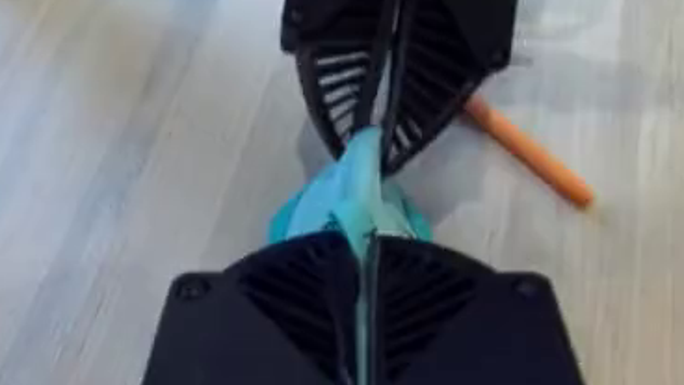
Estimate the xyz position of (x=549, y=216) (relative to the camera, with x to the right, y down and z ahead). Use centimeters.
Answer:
(10.2, 1.2, 33.4)

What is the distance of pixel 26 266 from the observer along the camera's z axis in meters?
0.327

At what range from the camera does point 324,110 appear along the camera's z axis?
268 mm

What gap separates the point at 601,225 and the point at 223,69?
8.43 inches

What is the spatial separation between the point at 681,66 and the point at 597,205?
0.345ft

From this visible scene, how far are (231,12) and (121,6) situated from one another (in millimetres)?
64

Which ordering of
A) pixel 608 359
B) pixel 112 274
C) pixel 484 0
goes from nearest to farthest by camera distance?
1. pixel 484 0
2. pixel 608 359
3. pixel 112 274

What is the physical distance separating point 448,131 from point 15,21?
0.833ft

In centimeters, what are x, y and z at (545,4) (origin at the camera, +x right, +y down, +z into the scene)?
(11.9, -11.0, 39.3)

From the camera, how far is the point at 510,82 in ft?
1.211

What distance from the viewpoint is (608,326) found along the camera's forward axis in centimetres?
31.0

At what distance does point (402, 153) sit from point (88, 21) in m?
0.225

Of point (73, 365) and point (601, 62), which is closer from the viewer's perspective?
point (73, 365)

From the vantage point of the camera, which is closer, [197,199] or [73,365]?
[73,365]

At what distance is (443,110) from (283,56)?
14.6 cm

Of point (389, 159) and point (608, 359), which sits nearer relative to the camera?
point (389, 159)

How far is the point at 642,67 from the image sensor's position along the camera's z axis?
373 millimetres

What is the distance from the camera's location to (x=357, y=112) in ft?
0.861

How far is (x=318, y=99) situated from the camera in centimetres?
26.5

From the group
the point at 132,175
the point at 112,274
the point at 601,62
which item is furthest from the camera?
the point at 601,62

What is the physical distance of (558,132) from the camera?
1.165ft

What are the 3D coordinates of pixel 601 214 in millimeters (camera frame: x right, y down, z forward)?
(128, 11, 334)

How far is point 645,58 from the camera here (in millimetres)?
376
